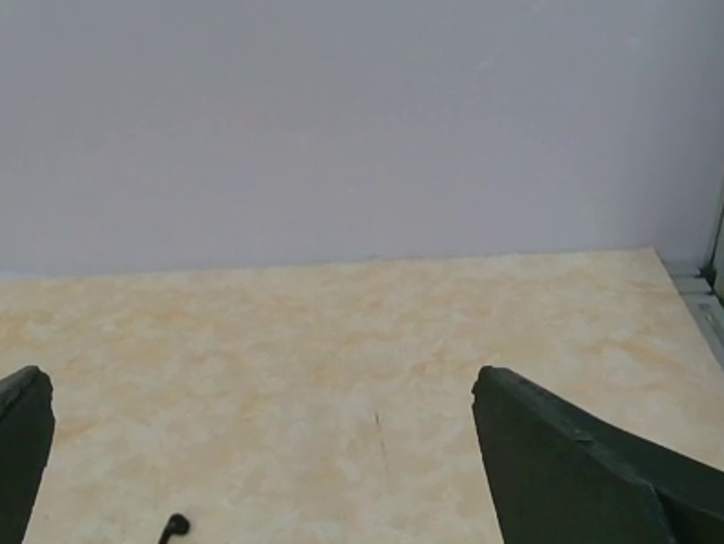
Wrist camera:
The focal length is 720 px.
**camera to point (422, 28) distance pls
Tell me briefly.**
Roughly 65.1 centimetres from the viewpoint.

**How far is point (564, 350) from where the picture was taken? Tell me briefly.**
Around 63.4 centimetres.

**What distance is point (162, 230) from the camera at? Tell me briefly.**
Roughly 77.5 centimetres from the viewpoint.

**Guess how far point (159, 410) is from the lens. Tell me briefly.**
Around 60.3 centimetres.

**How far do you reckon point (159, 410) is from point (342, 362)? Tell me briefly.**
16.7 centimetres

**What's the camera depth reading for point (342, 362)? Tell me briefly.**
Approximately 63.9 centimetres.

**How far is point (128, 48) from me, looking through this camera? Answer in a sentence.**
I'd say 66.6 centimetres.

